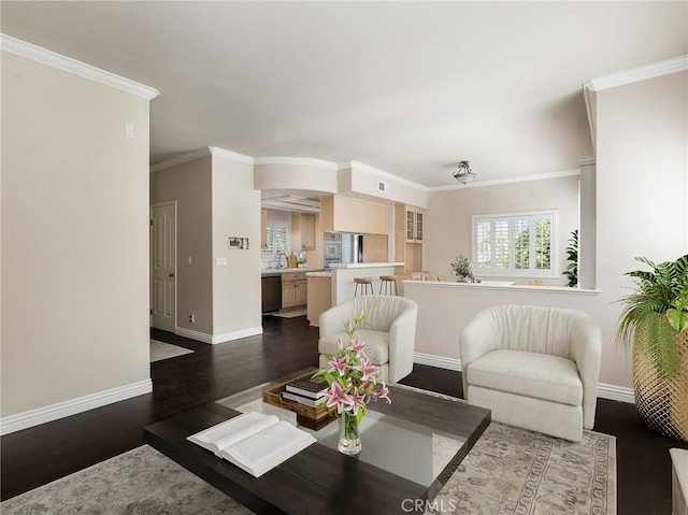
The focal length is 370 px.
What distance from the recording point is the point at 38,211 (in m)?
2.80

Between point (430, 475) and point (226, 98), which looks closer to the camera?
point (430, 475)

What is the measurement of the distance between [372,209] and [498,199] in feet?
8.55

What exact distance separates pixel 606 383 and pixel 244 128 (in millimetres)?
4562

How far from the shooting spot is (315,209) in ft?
30.3

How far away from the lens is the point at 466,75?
125 inches

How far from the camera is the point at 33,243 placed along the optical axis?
109 inches

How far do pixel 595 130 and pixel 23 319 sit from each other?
5070 mm

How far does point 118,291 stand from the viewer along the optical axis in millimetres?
3268

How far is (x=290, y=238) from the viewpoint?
956 centimetres

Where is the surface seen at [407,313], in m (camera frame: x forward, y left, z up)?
(3.43, -0.60, -0.52)

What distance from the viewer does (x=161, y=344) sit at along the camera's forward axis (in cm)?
517

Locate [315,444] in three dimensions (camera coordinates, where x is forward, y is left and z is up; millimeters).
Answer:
(1691, 131, -863)

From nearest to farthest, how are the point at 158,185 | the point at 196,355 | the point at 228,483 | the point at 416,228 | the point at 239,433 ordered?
the point at 228,483
the point at 239,433
the point at 196,355
the point at 158,185
the point at 416,228

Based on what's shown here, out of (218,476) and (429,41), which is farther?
(429,41)

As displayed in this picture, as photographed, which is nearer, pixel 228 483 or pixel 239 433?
pixel 228 483

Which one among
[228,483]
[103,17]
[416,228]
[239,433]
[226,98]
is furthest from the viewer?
[416,228]

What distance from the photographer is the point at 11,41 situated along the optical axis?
8.67ft

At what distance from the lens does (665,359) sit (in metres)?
2.47

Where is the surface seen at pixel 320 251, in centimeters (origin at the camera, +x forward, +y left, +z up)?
(961, 61, 17)

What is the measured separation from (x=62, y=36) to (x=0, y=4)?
34 cm

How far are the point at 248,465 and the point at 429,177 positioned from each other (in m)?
6.65

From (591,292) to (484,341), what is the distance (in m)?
1.25
